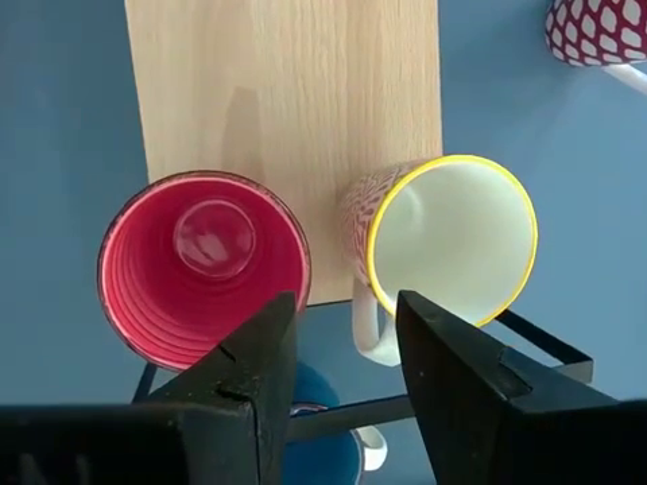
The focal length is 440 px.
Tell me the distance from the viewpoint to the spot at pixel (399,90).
Approx. 11.4 inches
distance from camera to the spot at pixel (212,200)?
Approx. 10.2 inches
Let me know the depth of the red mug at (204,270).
Approx. 10.6 inches
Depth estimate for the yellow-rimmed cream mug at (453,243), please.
Approx. 9.5 inches
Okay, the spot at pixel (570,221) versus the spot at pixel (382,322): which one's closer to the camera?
The spot at pixel (382,322)
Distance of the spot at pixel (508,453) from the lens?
Approx. 2.3 inches
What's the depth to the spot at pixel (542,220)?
Approx. 14.9 inches
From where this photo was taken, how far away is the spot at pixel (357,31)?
Approx. 11.0 inches
